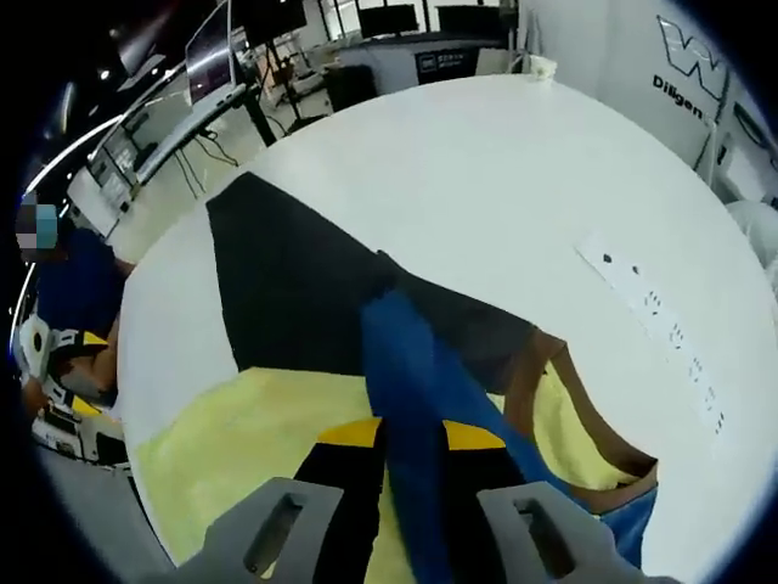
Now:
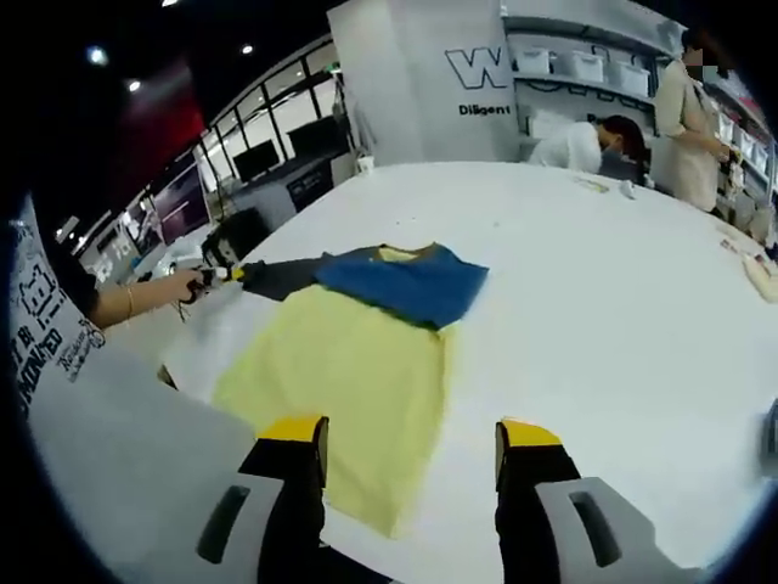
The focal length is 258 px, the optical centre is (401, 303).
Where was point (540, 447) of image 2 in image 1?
on the gripper
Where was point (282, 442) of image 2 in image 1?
on the gripper
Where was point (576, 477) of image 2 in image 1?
on the gripper
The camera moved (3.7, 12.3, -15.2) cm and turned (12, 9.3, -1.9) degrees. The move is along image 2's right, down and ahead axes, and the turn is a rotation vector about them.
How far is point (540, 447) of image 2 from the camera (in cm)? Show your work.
Same point in image 1: it moves with the camera, so can't triangulate
Depth by eye ≈ 7.4 cm
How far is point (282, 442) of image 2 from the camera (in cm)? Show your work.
Same point in image 1: it moves with the camera, so can't triangulate
Depth by eye ≈ 7.9 cm
